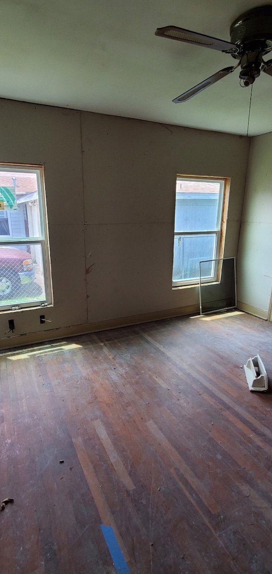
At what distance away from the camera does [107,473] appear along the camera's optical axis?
1639 mm

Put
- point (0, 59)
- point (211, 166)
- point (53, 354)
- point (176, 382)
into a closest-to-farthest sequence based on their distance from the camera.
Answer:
point (0, 59) < point (176, 382) < point (53, 354) < point (211, 166)

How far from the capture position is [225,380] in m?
2.61

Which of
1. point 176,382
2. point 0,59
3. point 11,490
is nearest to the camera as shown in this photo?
point 11,490

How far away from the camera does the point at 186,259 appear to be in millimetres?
4262

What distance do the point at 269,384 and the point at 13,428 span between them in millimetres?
2261

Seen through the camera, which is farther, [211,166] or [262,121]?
[211,166]

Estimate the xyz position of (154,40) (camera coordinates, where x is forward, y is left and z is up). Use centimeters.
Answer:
(173, -12, 158)

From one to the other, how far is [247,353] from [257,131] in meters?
3.13

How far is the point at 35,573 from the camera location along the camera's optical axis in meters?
1.17

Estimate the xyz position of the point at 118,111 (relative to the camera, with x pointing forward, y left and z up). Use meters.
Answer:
(3.07, 0.20, 2.00)

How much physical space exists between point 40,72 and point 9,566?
10.2 ft

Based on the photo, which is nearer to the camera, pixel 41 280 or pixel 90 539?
pixel 90 539

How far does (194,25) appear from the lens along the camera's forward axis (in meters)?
1.64

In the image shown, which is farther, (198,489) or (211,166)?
(211,166)

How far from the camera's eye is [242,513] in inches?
56.2

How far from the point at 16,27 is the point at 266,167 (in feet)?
11.8

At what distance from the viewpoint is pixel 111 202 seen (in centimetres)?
344

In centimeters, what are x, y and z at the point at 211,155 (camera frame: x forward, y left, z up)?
(398, -111, 194)

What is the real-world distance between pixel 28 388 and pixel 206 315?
2.93 meters

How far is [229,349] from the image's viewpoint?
127 inches

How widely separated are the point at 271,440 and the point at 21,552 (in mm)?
1647

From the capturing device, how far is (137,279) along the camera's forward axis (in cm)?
383
